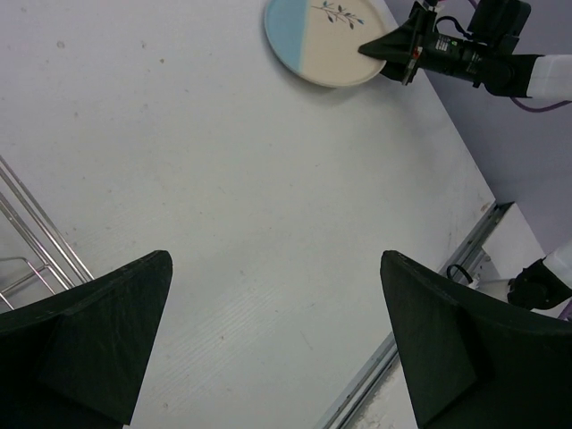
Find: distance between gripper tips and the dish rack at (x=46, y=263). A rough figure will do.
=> Close to 29 cm.
